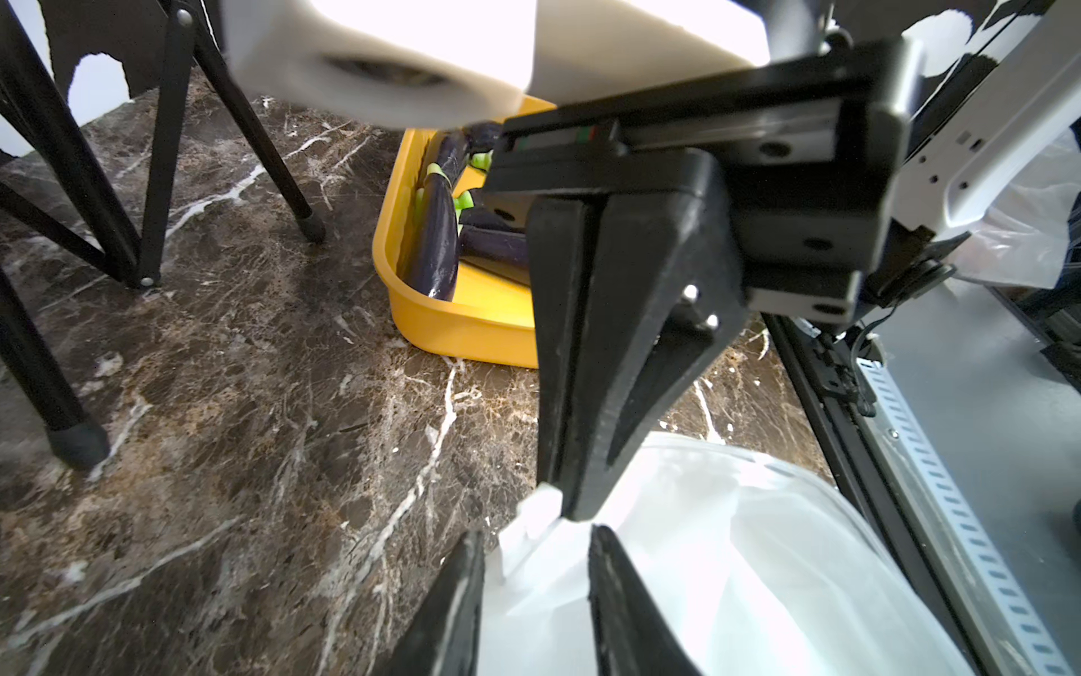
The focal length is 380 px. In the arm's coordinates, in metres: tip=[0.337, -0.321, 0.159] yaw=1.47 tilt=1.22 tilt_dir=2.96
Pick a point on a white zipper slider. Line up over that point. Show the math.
White zipper slider: at (535, 519)
Going straight down, the gripper lands at: (531, 541)
Error right in the image ≈ -0.001 m
Error up in the image ≈ 0.002 m
Image right, in the arm's axes = (cos(yaw), sin(yaw)) = (cos(1.47), sin(1.47)) = (0.101, 0.995)
Image up, in the arm's axes = (-sin(yaw), cos(yaw)) = (-0.995, 0.101)
Move = error right · image right + error up · image up = -0.001 · (0.101, 0.995) + 0.002 · (-0.995, 0.101) = (-0.002, -0.001) m
New position = tip + move = (0.337, -0.321) + (-0.002, -0.001) = (0.335, -0.322) m
Length of the move = √((-0.002)² + (-0.001)²) = 0.002 m
Lined up before the move (within 0.02 m)? 0.002 < 0.02, so yes
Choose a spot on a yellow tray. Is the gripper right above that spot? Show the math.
Yellow tray: at (462, 334)
Going straight down, the gripper lands at: (531, 541)
Error right in the image ≈ -0.026 m
Error up in the image ≈ 0.144 m
Image right, in the arm's axes = (cos(yaw), sin(yaw)) = (cos(1.47), sin(1.47)) = (0.101, 0.995)
Image up, in the arm's axes = (-sin(yaw), cos(yaw)) = (-0.995, 0.101)
Move = error right · image right + error up · image up = -0.026 · (0.101, 0.995) + 0.144 · (-0.995, 0.101) = (-0.146, -0.011) m
New position = tip + move = (0.337, -0.321) + (-0.146, -0.011) = (0.191, -0.332) m
Length of the move = √((-0.146)² + (-0.011)²) = 0.146 m
Lined up (within 0.02 m)? 0.146 ≥ 0.02, so no
